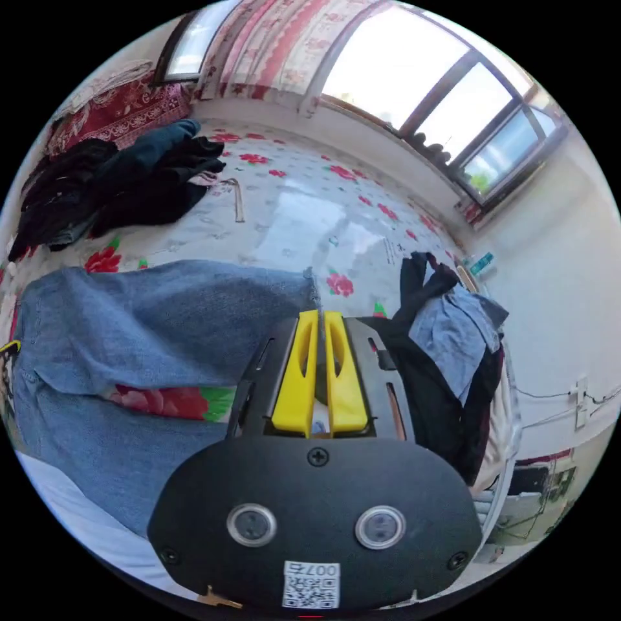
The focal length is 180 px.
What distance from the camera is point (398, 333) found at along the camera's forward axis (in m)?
0.463

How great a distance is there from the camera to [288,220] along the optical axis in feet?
1.744

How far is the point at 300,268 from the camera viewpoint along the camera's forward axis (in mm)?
465

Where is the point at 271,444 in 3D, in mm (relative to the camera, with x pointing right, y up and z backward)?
(-12, -40, -47)

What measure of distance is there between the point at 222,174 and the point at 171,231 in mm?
365

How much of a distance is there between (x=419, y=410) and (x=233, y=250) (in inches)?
25.09

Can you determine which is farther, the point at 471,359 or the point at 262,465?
the point at 471,359

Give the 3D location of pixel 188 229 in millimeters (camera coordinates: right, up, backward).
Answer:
(-339, 241, -404)

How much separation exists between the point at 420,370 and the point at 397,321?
0.510ft

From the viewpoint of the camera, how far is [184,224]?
406 mm

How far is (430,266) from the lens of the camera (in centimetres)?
65.9

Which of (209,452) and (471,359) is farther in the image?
(471,359)

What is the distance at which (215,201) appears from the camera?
47.5cm

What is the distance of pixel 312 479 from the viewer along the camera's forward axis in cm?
3.8

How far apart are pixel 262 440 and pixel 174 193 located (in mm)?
576

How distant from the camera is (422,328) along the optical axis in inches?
20.02

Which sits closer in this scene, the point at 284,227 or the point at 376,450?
the point at 376,450

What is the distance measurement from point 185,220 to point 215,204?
111 millimetres

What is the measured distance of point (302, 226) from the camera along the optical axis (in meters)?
0.541

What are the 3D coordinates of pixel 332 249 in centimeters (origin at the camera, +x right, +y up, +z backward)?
(7.0, 20.7, -54.0)

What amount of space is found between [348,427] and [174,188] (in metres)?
0.588
